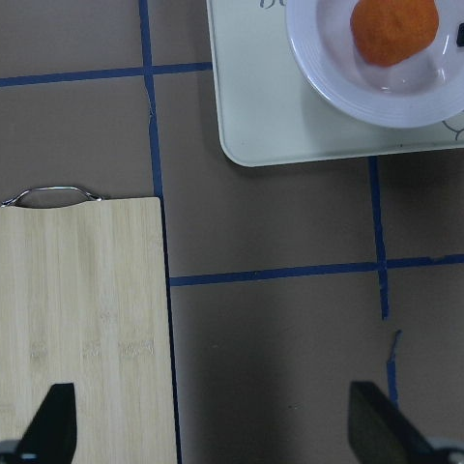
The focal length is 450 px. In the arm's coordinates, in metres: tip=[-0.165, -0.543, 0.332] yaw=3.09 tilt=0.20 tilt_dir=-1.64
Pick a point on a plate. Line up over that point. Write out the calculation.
Plate: at (417, 92)
Going straight down, the gripper lands at: (187, 311)
Gap right in the image ≈ 0.226 m
Gap up in the image ≈ 0.214 m
Image right, in the arm's axes = (cos(yaw), sin(yaw)) = (cos(3.09), sin(3.09)) = (-0.999, 0.052)
Image up, in the arm's axes = (-sin(yaw), cos(yaw)) = (-0.052, -0.999)
Move = gap right × image right + gap up × image up = 0.226 × (-0.999, 0.052) + 0.214 × (-0.052, -0.999) = (-0.237, -0.202) m
Goal = tip + move = (-0.165, -0.543) + (-0.237, -0.202) = (-0.402, -0.745) m
Length of the move = √((-0.237)² + (-0.202)²) = 0.311 m
Lined up before the move (within 0.02 m)? 0.311 ≥ 0.02, so no
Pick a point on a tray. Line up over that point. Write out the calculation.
Tray: at (275, 121)
Going straight down, the gripper lands at: (187, 311)
Gap right in the image ≈ 0.102 m
Gap up in the image ≈ 0.210 m
Image right, in the arm's axes = (cos(yaw), sin(yaw)) = (cos(3.09), sin(3.09)) = (-0.999, 0.052)
Image up, in the arm's axes = (-sin(yaw), cos(yaw)) = (-0.052, -0.999)
Move = gap right × image right + gap up × image up = 0.102 × (-0.999, 0.052) + 0.210 × (-0.052, -0.999) = (-0.113, -0.204) m
Goal = tip + move = (-0.165, -0.543) + (-0.113, -0.204) = (-0.278, -0.747) m
Length of the move = √((-0.113)² + (-0.204)²) = 0.233 m
Lined up before the move (within 0.02 m)? 0.233 ≥ 0.02, so no
